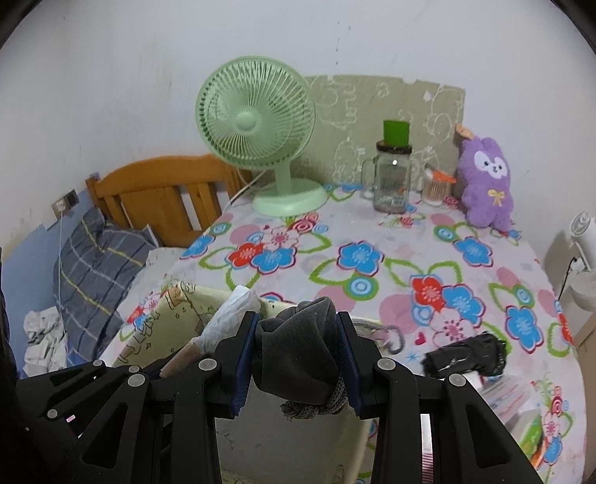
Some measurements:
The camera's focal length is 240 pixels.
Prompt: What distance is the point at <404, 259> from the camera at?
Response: 35.8 cm

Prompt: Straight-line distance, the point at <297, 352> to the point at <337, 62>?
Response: 59.2 cm

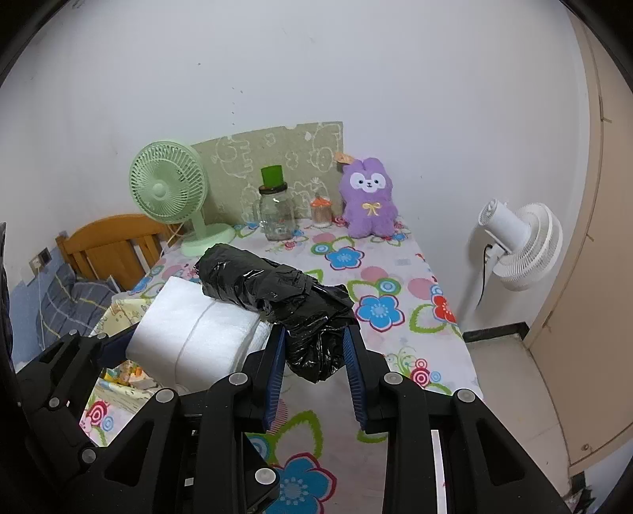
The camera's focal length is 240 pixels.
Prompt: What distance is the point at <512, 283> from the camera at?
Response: 53.1 cm

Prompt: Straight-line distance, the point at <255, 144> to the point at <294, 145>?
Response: 11.4 cm

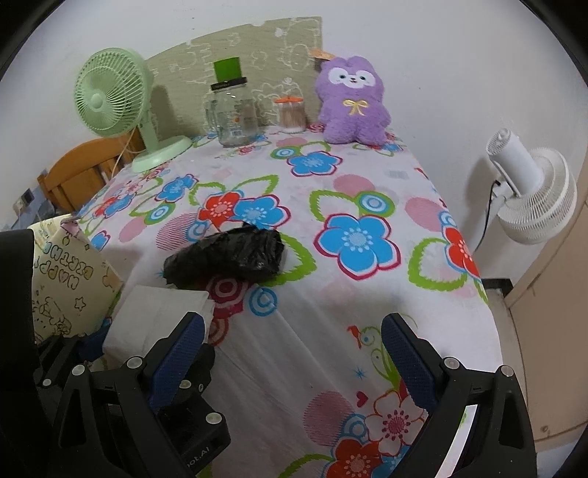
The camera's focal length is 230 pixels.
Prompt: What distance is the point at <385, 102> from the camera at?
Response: 42.0 cm

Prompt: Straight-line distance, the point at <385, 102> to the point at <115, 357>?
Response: 63.3 cm

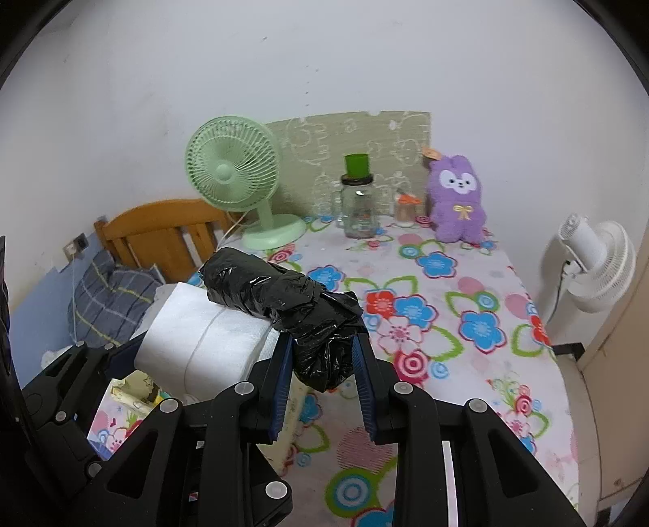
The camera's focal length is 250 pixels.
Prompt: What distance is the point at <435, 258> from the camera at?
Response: 47.2 cm

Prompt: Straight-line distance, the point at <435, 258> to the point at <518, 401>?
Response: 32.7 cm

